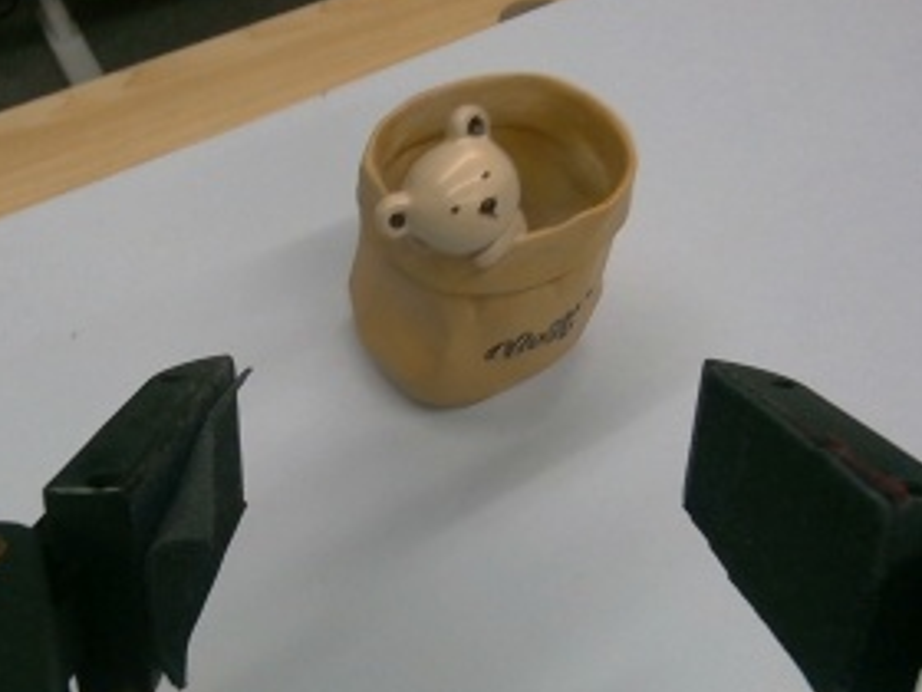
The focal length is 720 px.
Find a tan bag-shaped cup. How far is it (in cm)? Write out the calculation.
Location: (465, 327)
Opposite edges: (476, 401), (505, 76)
Span in pixels = √((505 - 476)² + (401 - 76)²) = 326 px
Actual span ≈ 10.3 cm
Distance from the camera = focal length · actual span / span in pixels = 720 · 10.3 / 326 = 22.7 cm
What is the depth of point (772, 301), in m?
0.271
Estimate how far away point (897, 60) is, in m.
0.347
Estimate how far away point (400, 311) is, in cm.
21.6
